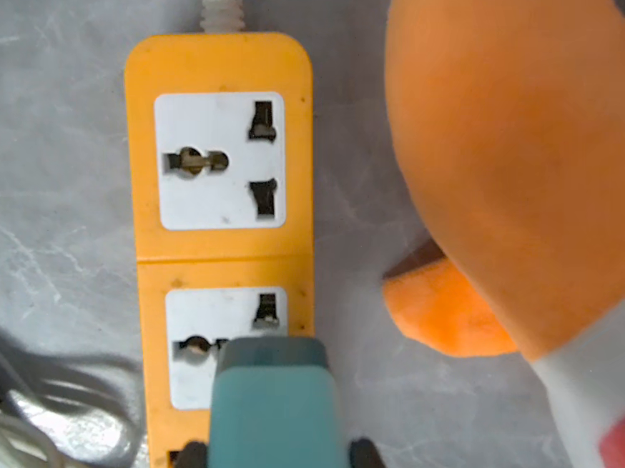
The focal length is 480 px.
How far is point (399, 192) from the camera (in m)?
0.16
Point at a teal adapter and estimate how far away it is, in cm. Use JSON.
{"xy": [272, 446], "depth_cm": 7.8}
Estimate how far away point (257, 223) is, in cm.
13.0
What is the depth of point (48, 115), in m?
0.15
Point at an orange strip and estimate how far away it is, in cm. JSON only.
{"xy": [217, 67], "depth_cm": 12.4}
